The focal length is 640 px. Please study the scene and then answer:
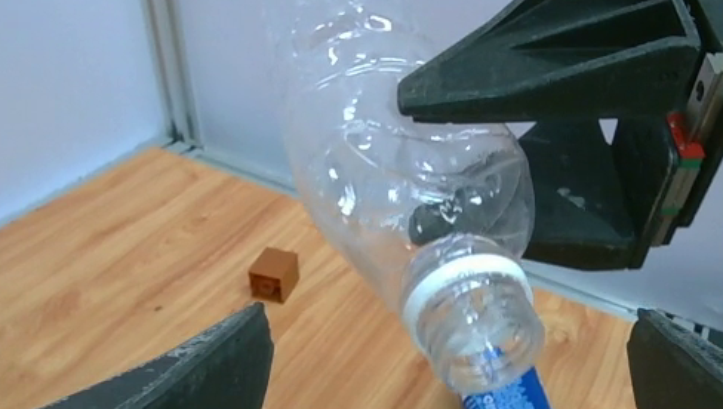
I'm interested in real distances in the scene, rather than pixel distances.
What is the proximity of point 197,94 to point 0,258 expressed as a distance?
1.022ft

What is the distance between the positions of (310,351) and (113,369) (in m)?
0.153

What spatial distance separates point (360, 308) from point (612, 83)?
445 mm

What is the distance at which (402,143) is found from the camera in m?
0.172

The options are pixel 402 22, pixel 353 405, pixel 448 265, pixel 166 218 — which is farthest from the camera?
pixel 166 218

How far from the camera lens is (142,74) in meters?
0.821

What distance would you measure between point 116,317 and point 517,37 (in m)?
0.495

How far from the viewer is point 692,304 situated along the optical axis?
0.619 meters

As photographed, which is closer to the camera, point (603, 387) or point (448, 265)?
point (448, 265)

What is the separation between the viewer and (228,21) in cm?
77.2

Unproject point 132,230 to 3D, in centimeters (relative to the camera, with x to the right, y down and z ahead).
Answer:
(-22.7, 2.8, 68.6)

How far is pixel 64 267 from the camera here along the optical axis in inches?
25.13

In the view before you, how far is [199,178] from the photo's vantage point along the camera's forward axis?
76.6 cm

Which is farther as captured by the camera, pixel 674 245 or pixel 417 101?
pixel 674 245

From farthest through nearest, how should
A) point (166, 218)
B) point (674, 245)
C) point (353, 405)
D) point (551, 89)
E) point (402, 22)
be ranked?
point (166, 218), point (674, 245), point (353, 405), point (402, 22), point (551, 89)

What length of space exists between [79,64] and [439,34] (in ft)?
1.279

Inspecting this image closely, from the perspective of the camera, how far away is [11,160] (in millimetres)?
708

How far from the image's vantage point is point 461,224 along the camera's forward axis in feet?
0.524

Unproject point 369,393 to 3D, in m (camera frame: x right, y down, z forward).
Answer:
(0.007, 0.151, 0.507)

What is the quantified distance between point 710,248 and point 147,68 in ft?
2.206

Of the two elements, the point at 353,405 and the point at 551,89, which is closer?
the point at 551,89

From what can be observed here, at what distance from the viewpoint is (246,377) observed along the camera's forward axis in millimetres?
132

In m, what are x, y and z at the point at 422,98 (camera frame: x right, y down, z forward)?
(0.017, -0.028, 0.175)
